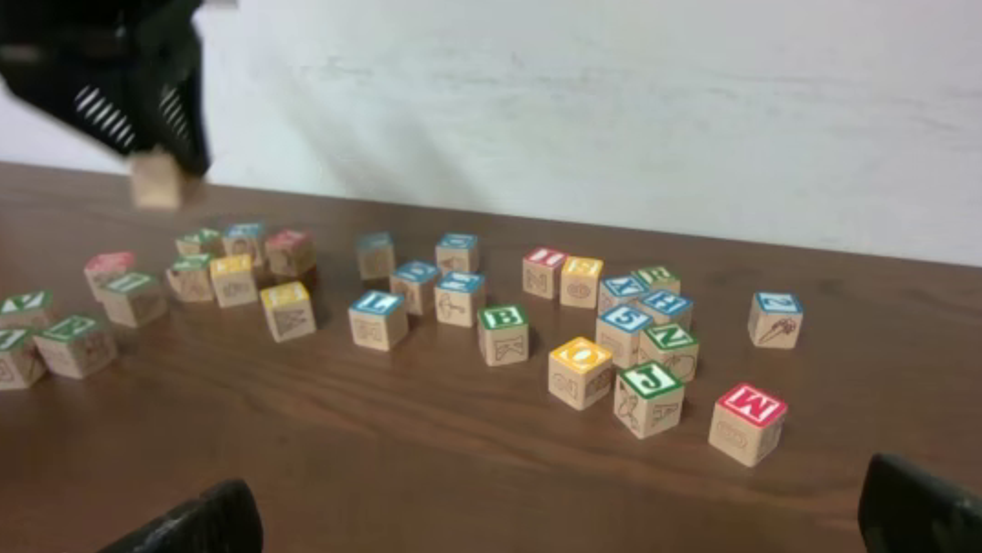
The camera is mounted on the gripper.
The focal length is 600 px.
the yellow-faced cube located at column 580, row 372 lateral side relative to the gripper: right
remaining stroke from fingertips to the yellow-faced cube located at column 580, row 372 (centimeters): 24.2
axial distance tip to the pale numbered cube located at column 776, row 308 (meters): 0.318
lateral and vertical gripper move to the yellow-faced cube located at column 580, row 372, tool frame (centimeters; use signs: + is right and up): 2.1, -11.7
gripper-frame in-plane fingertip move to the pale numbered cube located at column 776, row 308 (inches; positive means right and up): 6.5, -4.3
